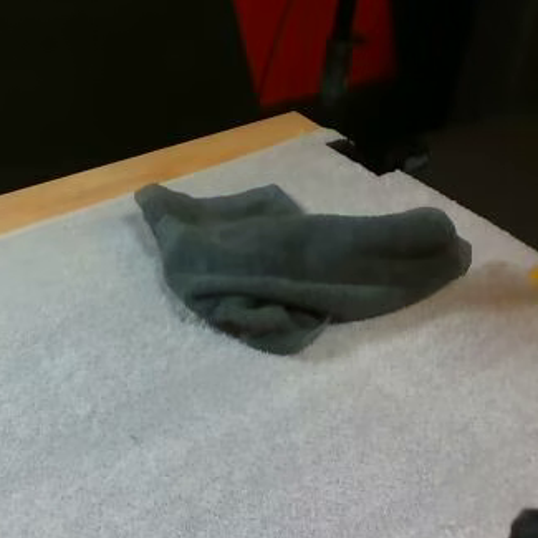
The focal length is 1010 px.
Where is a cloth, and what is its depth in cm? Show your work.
Location: (269, 270)
Edge pixels: (164, 269), (465, 269)
Size in pixels = 465 - 164 = 301 px
Real size: about 20.5 cm
Depth = focal length * real size / size in pixels = 1010 * 20.5 / 301 = 68.8 cm
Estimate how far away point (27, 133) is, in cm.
105.0
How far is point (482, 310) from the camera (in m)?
0.675
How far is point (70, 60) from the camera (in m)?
1.053
